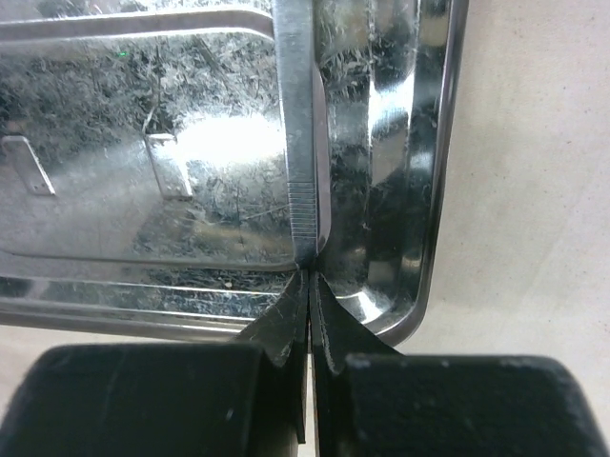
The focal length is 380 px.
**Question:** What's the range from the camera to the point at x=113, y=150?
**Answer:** About 13 cm.

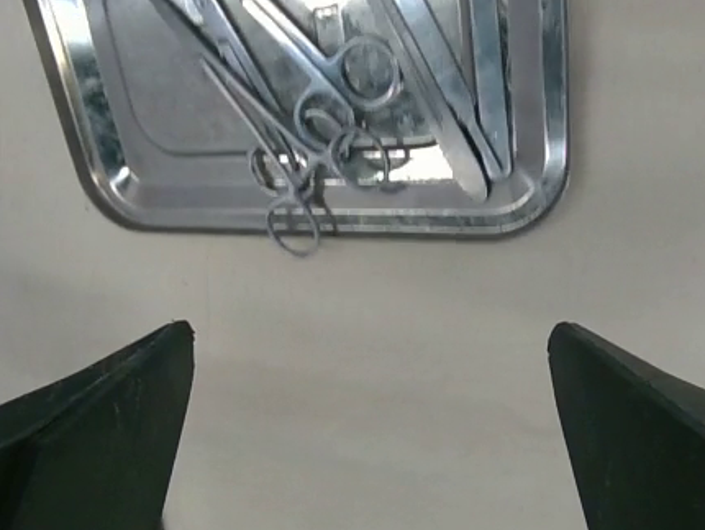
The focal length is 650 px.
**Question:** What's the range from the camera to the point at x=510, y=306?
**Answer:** About 27 cm.

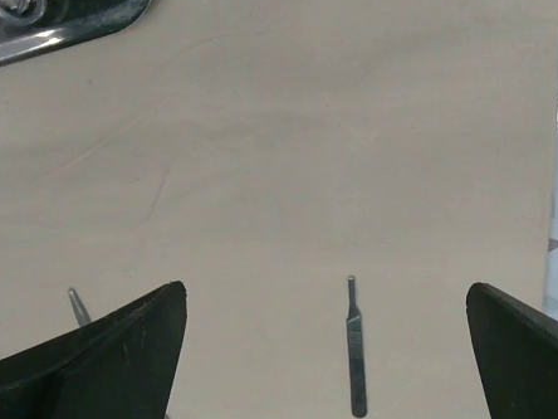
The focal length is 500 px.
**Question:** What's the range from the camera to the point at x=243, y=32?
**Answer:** About 24 cm.

